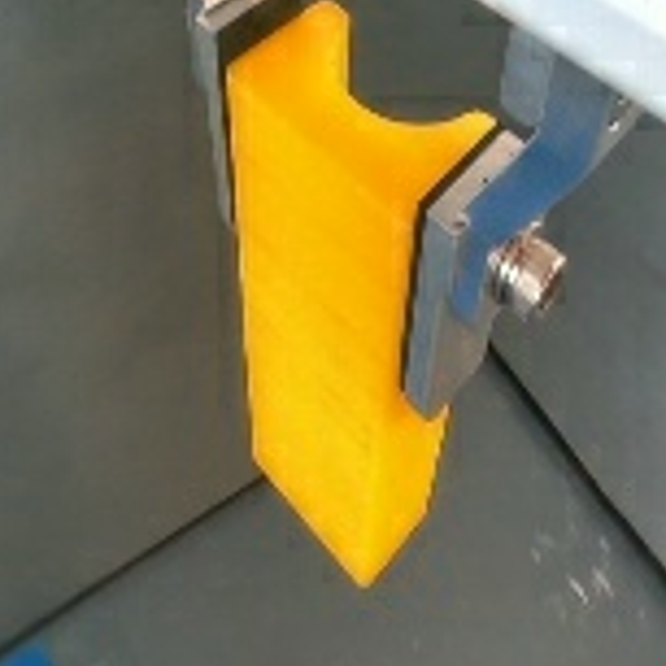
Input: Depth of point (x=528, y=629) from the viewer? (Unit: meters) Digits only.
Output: 0.349
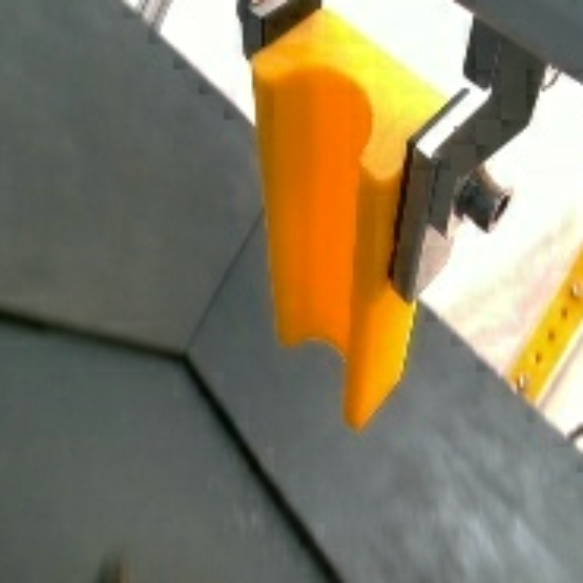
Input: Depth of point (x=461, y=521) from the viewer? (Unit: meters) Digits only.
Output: 0.336
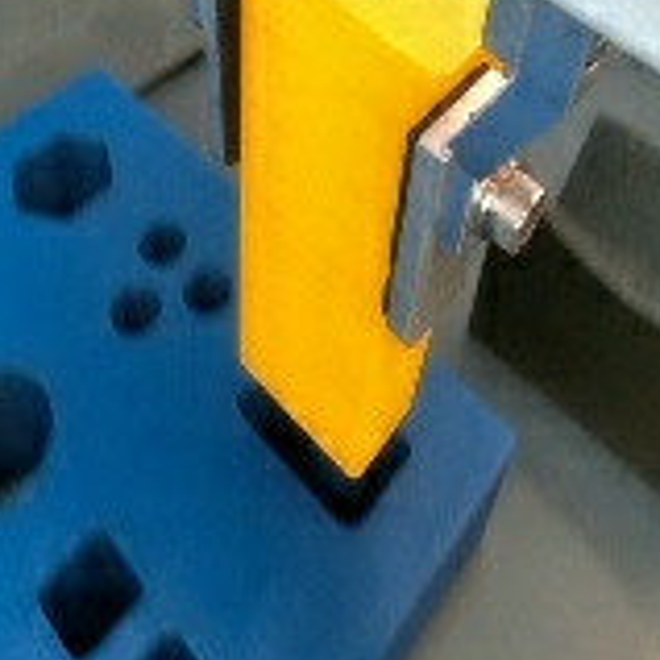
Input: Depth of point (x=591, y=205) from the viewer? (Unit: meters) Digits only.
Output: 0.326
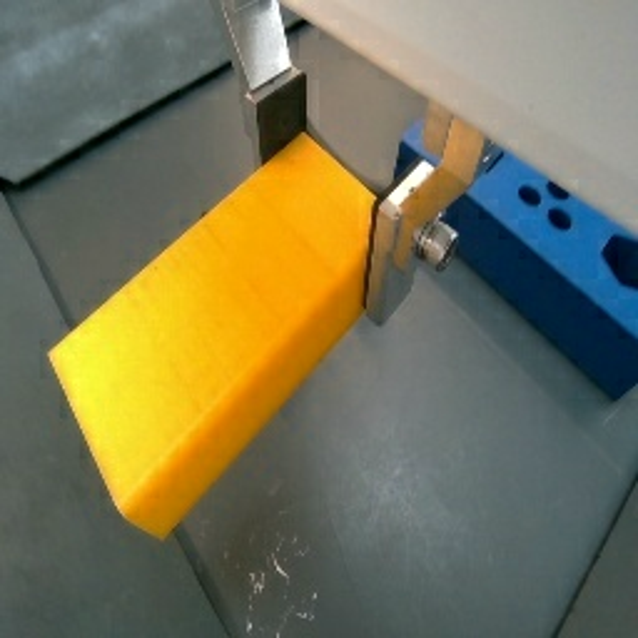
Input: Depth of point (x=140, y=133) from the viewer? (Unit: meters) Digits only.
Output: 0.417
